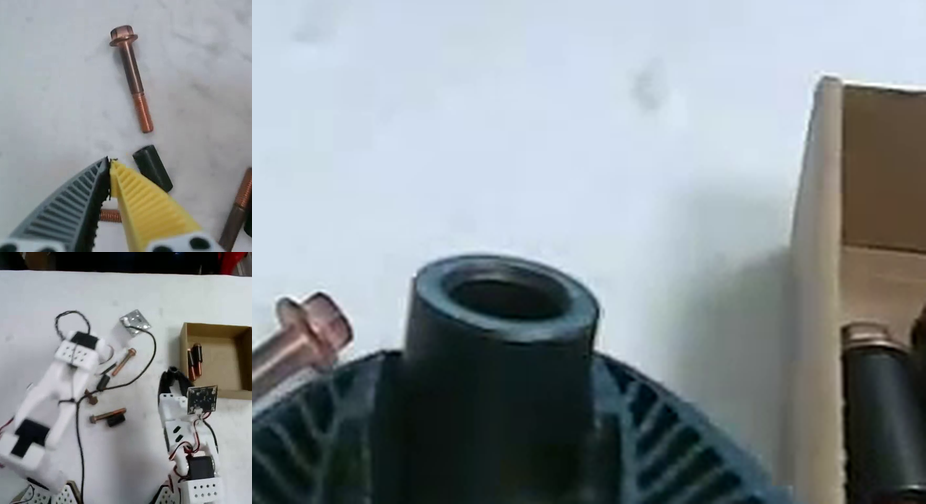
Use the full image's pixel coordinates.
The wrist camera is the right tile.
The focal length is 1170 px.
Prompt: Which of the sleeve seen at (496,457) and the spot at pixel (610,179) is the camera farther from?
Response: spot at pixel (610,179)

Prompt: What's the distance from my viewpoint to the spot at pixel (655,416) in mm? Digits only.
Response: 123

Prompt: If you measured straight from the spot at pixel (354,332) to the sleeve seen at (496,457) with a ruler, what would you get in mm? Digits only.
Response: 175

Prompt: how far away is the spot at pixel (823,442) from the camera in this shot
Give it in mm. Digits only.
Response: 217

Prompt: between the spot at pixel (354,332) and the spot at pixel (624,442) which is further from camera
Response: spot at pixel (354,332)

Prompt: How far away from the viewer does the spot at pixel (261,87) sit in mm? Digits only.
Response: 378

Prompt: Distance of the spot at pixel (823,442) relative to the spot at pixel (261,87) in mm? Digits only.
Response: 237

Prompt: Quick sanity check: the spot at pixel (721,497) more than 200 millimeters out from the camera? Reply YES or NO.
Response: NO.

